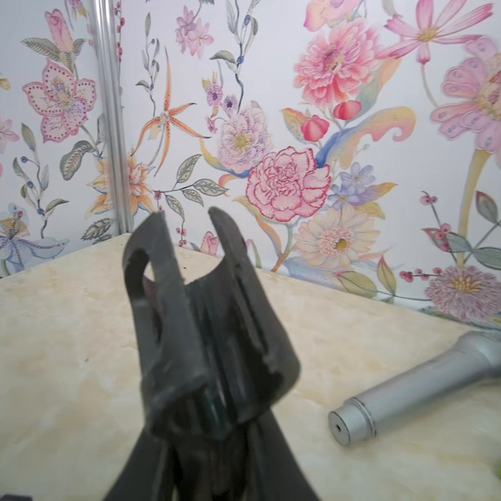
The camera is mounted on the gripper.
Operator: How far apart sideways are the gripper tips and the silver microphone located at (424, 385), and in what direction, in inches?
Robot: right: 8.2 inches
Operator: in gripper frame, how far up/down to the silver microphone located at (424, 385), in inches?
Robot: down: 5.9 inches
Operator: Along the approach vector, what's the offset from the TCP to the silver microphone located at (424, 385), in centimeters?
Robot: 12.3 centimeters
